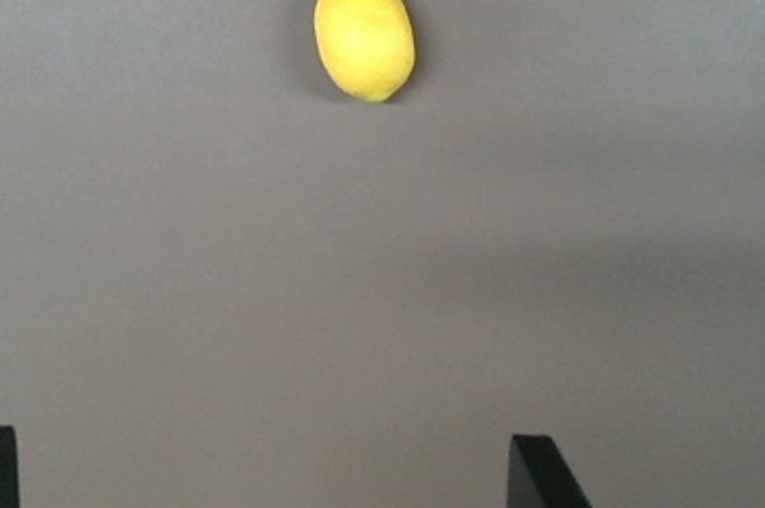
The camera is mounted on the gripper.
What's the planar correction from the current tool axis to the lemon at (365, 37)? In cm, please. Move 4.0 cm to the right and 10.7 cm up.
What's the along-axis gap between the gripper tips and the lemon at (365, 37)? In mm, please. That'd be 376 mm.
